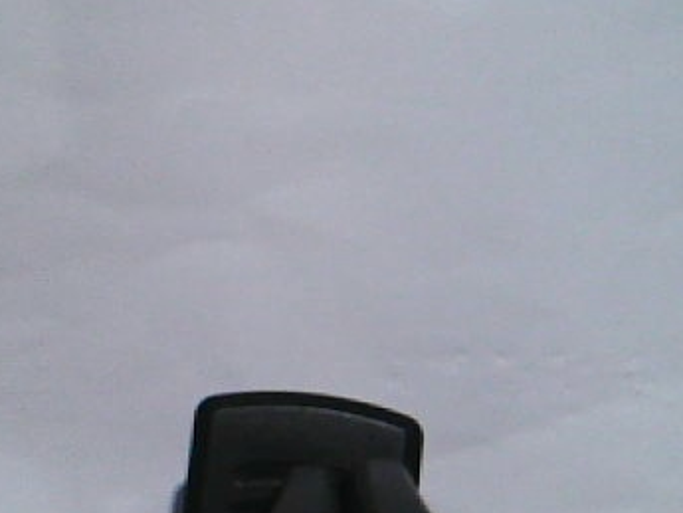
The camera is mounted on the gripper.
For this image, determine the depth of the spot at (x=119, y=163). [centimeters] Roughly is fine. Roughly 23 centimeters from the viewpoint.
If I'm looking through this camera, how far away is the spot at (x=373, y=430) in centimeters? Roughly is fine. 15 centimeters or so.
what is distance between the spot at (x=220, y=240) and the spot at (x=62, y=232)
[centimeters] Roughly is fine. 4 centimeters or so.
